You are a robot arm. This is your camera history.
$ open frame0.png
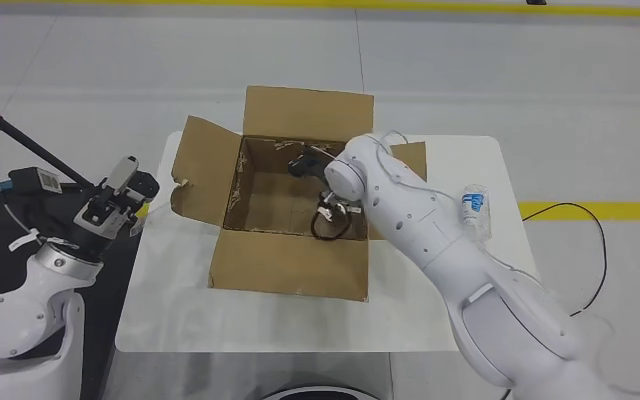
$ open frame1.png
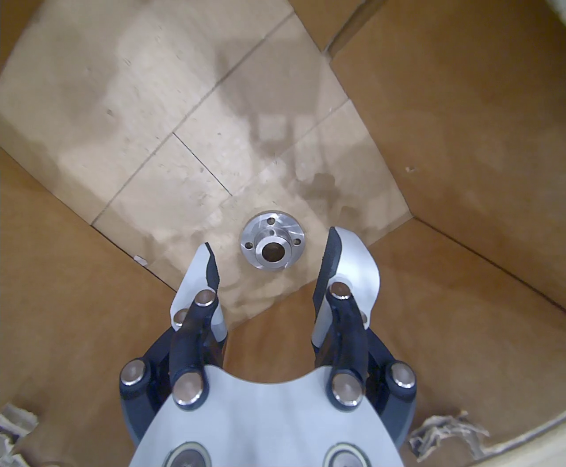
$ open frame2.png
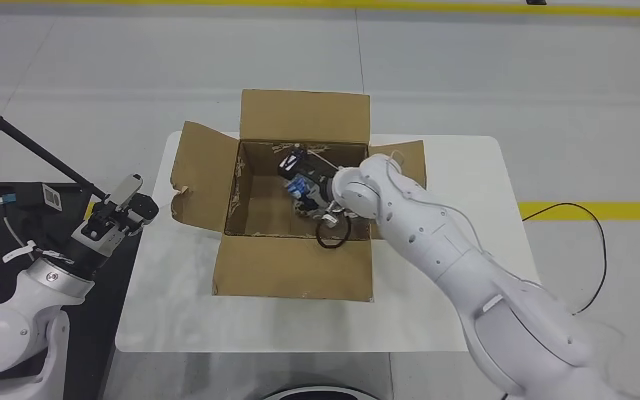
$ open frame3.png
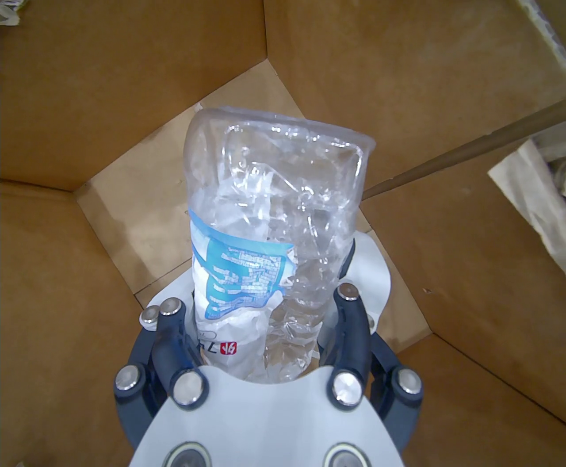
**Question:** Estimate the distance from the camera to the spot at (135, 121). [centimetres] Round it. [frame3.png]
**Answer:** 16 centimeters

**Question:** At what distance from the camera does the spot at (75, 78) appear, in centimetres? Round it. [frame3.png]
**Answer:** 11 centimeters

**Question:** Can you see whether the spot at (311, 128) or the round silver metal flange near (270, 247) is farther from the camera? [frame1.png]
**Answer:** the round silver metal flange near (270, 247)

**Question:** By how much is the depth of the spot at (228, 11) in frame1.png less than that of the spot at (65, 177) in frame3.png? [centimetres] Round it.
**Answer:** 4 centimeters

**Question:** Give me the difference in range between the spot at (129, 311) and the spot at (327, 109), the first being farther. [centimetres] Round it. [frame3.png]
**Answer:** 5 centimeters

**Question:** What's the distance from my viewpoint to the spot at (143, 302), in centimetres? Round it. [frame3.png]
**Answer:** 20 centimeters

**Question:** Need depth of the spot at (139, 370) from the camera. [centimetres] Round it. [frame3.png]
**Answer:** 7 centimeters

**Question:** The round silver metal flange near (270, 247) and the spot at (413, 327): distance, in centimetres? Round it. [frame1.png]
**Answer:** 12 centimeters

